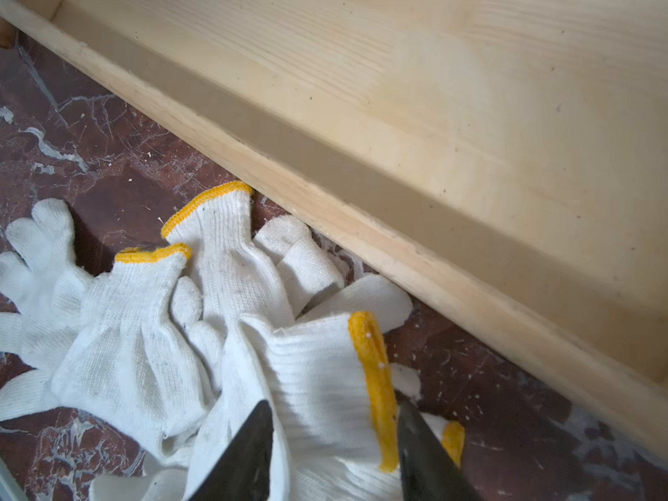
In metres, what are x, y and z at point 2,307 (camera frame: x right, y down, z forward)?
(-0.304, 0.048, 0.255)

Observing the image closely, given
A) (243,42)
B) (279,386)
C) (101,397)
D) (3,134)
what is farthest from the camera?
(3,134)

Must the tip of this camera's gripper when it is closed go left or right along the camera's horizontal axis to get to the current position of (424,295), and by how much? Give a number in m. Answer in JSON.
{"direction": "right", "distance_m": 0.034}

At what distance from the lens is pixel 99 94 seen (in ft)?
0.848

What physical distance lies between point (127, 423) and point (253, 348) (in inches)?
4.62

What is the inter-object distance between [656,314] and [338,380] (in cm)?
13.6

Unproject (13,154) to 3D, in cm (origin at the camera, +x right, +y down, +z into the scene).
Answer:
(-32.8, -9.2, 28.6)

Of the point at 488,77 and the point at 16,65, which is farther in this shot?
the point at 16,65

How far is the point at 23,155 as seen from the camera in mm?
280

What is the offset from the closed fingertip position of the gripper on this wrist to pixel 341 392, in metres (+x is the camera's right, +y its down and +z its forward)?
(0.003, 0.002, 0.018)

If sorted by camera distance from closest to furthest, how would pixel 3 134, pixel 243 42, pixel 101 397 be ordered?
pixel 101 397, pixel 243 42, pixel 3 134

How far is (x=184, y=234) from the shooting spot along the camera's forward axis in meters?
0.190

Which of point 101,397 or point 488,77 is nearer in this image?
point 488,77

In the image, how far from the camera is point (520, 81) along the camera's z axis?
0.148 m

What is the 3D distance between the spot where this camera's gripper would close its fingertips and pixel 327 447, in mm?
25

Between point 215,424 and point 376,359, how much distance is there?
91 mm

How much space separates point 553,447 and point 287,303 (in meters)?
0.137

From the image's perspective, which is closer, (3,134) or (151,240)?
(151,240)

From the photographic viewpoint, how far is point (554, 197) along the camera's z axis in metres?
0.136

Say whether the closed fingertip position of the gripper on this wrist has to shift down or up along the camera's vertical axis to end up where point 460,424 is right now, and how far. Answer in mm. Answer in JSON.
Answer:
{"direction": "down", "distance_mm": 29}

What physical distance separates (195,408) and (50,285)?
0.554 ft

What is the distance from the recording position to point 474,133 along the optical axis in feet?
0.497

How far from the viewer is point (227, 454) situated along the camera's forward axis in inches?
2.81

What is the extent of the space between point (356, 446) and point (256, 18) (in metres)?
0.259

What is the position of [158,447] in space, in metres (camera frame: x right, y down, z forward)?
(-0.104, 0.109, 0.166)

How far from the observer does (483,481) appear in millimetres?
133

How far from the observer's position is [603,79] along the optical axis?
0.138 metres
